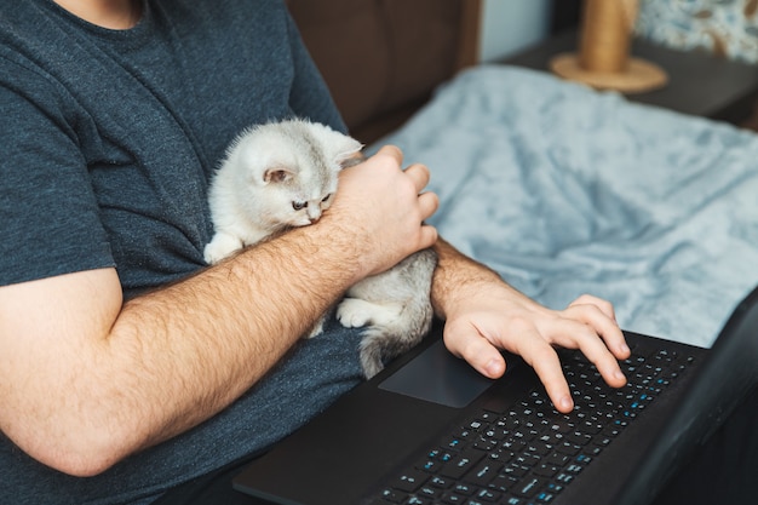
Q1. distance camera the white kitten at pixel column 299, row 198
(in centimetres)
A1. roughly 105.7 cm

